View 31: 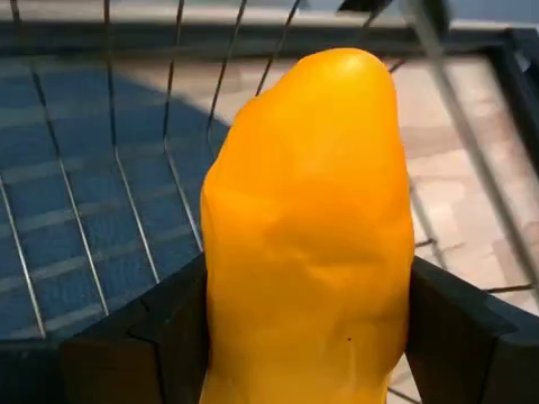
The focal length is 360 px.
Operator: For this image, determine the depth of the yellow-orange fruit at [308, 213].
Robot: 7.6 centimeters
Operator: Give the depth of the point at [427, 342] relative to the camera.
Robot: 7.8 centimeters
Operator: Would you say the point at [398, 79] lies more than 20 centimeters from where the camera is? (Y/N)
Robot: Y
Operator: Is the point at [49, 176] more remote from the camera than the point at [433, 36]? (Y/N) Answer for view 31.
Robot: N
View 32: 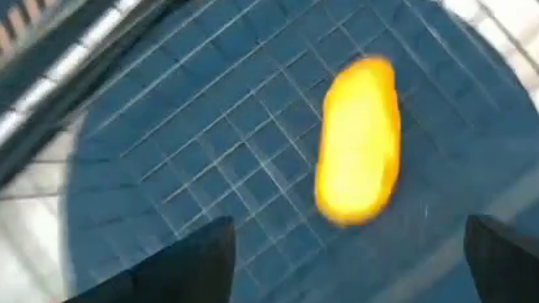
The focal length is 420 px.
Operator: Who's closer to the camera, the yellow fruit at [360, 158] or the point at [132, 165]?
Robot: the yellow fruit at [360, 158]
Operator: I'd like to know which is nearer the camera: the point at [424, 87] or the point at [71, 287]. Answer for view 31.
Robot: the point at [71, 287]
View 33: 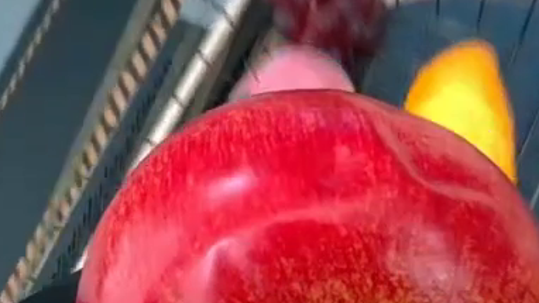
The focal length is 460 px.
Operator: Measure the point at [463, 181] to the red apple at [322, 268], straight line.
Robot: 2.6 centimeters
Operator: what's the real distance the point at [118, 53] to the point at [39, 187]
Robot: 51.4 centimeters
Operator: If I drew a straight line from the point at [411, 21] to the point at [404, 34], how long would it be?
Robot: 1.0 centimeters
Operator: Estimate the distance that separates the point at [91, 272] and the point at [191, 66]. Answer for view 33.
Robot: 30.1 centimeters
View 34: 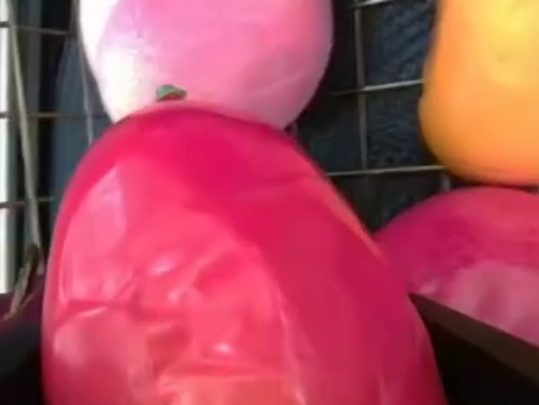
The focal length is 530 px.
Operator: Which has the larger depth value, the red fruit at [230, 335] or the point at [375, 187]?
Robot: the point at [375, 187]
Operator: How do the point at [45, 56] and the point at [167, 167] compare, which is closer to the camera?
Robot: the point at [167, 167]
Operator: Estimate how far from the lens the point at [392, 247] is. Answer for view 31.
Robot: 8.0 centimeters
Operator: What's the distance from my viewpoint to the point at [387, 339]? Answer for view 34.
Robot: 7.6 centimeters
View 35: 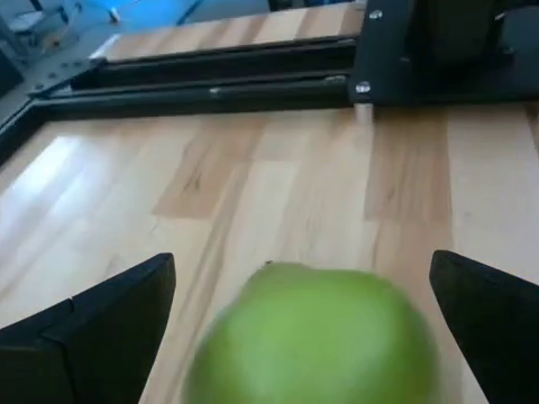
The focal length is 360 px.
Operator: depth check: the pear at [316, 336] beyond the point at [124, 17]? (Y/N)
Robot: N
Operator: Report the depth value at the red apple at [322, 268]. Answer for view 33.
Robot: 5.8 centimeters
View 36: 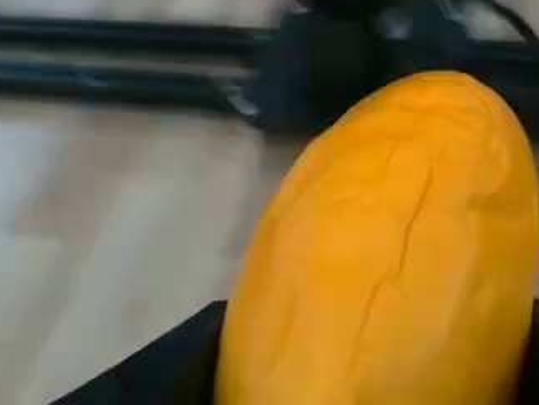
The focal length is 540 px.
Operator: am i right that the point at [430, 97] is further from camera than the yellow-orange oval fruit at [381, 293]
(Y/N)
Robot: Y
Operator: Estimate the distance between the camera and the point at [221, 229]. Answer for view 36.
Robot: 28.4 centimeters
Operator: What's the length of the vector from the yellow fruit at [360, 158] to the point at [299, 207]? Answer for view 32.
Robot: 7.8 centimeters
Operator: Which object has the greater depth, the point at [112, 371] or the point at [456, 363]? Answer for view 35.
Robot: the point at [456, 363]
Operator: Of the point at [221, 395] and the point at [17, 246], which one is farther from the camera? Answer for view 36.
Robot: the point at [17, 246]
